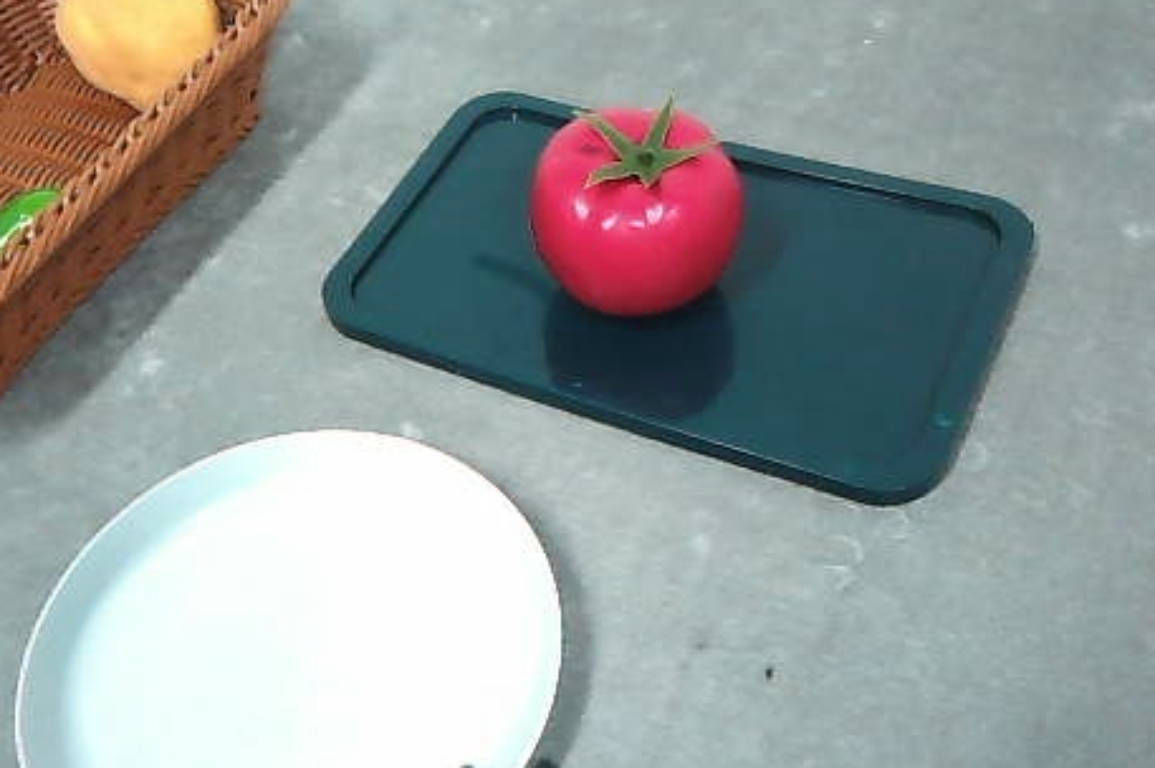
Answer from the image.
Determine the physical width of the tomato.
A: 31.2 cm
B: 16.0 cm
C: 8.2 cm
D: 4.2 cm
C
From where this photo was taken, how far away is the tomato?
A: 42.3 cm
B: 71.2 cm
A
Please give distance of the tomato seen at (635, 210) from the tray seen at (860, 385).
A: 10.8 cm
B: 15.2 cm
A
